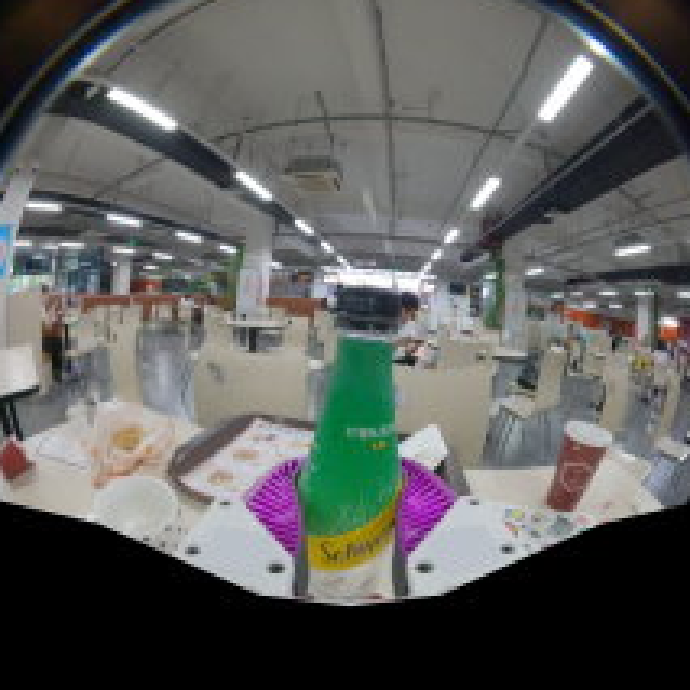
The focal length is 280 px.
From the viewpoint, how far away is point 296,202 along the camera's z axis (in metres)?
5.673

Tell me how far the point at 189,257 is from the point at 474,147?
767.4 centimetres

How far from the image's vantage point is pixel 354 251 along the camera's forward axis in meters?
7.407

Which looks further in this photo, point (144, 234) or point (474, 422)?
point (144, 234)

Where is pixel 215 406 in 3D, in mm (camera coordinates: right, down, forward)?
(-368, 173, 731)

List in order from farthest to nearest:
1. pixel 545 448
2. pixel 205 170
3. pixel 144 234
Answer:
pixel 144 234
pixel 205 170
pixel 545 448

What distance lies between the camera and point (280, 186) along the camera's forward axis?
4.882m

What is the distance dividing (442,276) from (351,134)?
458.6cm

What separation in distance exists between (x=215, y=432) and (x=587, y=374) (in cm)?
442.8

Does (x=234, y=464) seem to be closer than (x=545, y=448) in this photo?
Yes

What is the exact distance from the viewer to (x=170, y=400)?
2419 millimetres

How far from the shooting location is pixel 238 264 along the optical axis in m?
6.986

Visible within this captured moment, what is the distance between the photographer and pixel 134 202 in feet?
14.630

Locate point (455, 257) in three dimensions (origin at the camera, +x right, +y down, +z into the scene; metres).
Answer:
(2.921, -2.343, 6.902)

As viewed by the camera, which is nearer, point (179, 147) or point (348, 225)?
point (179, 147)

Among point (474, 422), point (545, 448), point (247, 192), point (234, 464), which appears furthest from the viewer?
point (247, 192)

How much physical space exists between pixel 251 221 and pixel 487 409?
7468mm

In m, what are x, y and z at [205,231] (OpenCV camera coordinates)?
(-3.759, -3.051, 6.511)

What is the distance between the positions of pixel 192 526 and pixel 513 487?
1.516 feet

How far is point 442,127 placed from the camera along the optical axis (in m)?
2.750

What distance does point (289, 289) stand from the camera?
24.385 feet

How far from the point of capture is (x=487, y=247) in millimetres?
6145

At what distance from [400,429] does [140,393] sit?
46.77 inches
